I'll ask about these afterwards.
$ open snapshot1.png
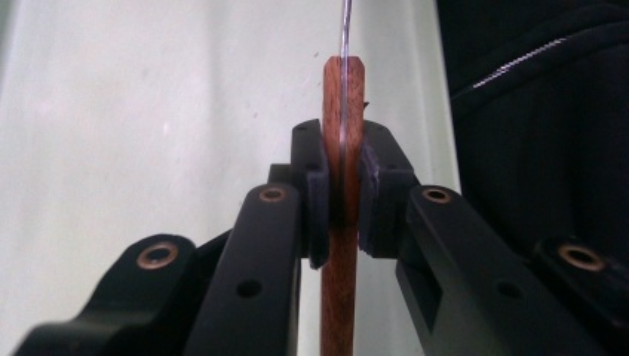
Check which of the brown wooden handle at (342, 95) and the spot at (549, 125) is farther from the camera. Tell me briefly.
The spot at (549, 125), I'd say.

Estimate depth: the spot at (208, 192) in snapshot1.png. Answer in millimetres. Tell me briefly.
Around 178 mm.

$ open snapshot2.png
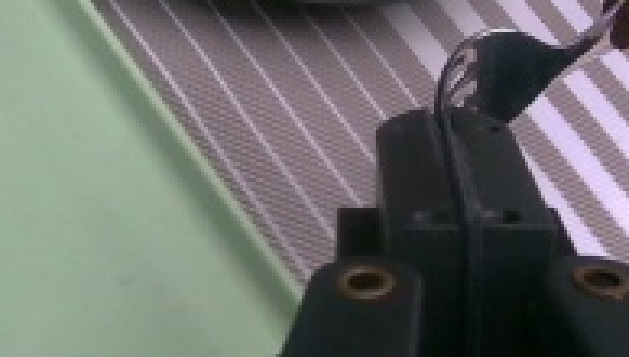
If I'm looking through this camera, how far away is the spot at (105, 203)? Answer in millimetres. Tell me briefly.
About 185 mm.

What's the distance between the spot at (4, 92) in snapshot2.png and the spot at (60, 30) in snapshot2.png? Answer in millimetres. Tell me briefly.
23 mm or so.

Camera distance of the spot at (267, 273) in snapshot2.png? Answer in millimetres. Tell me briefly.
Maybe 182 mm.

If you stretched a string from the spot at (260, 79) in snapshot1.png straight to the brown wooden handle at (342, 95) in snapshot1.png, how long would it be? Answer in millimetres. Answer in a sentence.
It's about 110 mm.

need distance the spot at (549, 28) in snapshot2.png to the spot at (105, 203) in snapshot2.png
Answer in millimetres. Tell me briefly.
About 169 mm.

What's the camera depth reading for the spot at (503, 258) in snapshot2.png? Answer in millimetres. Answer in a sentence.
It's about 80 mm away.

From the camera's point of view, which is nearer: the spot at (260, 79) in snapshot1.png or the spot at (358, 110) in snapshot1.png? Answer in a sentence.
The nearer one is the spot at (358, 110) in snapshot1.png.

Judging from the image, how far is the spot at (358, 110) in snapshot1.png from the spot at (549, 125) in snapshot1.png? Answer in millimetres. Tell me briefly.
Somewhere around 152 mm.

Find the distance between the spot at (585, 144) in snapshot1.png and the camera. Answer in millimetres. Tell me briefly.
Estimated at 177 mm.

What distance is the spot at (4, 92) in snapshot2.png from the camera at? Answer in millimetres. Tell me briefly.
Estimated at 190 mm.

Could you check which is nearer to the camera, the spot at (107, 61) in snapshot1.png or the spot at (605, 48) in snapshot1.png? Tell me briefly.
The spot at (605, 48) in snapshot1.png.

